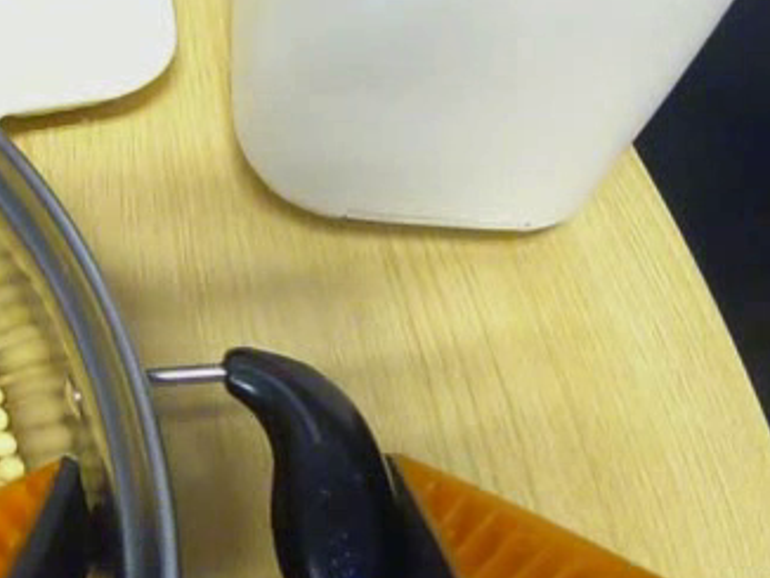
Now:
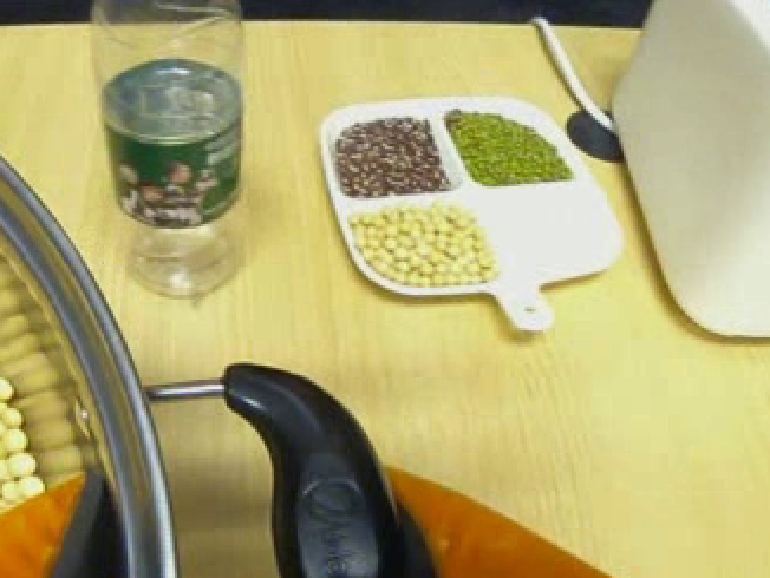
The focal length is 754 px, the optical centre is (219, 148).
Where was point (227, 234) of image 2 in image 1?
out of view
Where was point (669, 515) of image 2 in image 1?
hidden
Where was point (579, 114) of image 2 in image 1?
out of view
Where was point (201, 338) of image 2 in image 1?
out of view
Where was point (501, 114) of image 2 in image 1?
out of view
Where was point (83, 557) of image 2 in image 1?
on the gripper
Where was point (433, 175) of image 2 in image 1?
out of view
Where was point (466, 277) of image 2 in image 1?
out of view
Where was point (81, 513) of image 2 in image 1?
on the gripper
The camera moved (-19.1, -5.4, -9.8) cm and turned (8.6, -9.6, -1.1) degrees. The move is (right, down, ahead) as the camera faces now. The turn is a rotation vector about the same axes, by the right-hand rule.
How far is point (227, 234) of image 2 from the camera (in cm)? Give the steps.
In image 1: out of view, so can't triangulate
Depth ~ 35.7 cm
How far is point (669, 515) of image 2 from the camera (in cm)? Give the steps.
In image 1: hidden, so can't triangulate
Depth ~ 25.1 cm
